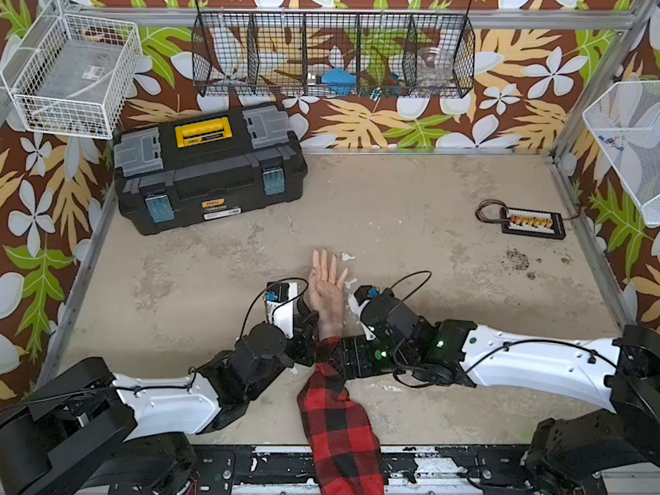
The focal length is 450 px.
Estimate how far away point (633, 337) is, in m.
0.472
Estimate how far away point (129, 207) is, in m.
0.956
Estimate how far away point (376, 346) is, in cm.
73.4
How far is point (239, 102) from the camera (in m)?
1.142
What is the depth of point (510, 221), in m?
1.071
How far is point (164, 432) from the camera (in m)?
0.558
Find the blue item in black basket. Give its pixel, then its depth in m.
(340, 82), 0.958 m
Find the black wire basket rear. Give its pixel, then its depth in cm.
(280, 46), 99.2 cm
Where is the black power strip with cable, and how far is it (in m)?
(533, 223), 1.070 m
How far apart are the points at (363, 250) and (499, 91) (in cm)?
52.3
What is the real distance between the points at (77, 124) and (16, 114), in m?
0.097
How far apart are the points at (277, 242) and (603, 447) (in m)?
0.701
